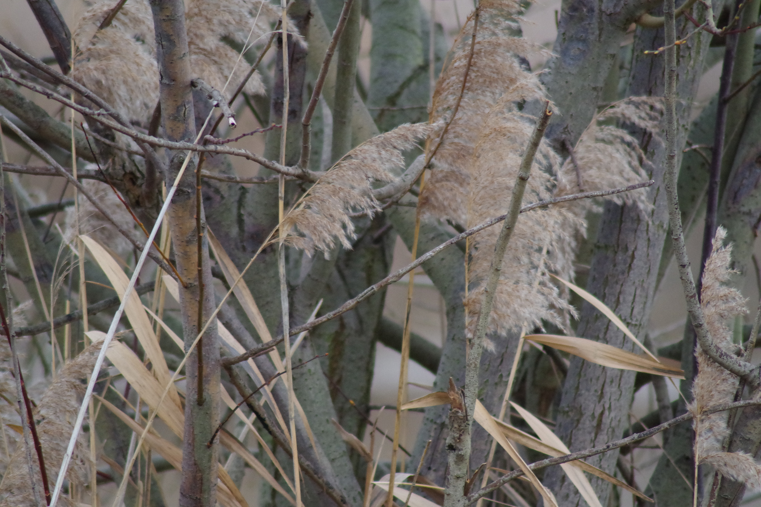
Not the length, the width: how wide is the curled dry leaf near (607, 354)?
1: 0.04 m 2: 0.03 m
2: 0.03 m
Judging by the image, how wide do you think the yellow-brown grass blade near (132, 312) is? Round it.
0.02 m
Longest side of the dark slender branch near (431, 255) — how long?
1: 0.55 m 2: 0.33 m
1: 0.55 m
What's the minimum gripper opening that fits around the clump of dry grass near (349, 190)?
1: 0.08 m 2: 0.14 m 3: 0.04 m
1: 0.08 m
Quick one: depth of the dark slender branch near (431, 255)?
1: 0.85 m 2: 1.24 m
1: 0.85 m
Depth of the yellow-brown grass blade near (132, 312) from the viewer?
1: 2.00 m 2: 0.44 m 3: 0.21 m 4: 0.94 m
4: 0.94 m
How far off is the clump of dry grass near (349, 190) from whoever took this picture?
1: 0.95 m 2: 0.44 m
1: 0.95 m
